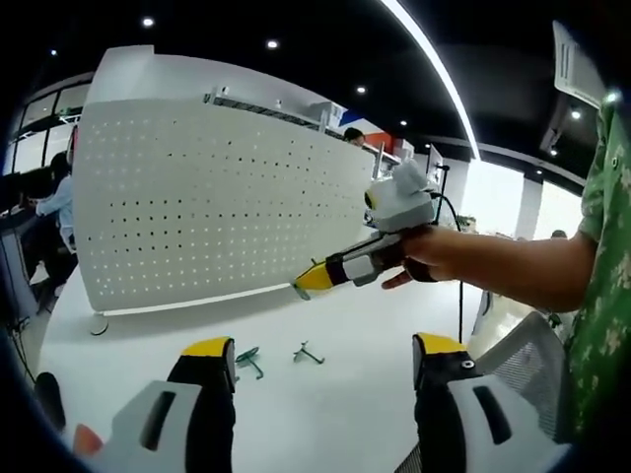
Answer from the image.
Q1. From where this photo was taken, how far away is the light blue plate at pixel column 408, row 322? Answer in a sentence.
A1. This image doesn't seem to have a light blue plate in it.

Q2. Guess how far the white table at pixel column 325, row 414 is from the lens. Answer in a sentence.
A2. The white table at pixel column 325, row 414 lies at roughly 197 millimetres from the camera.

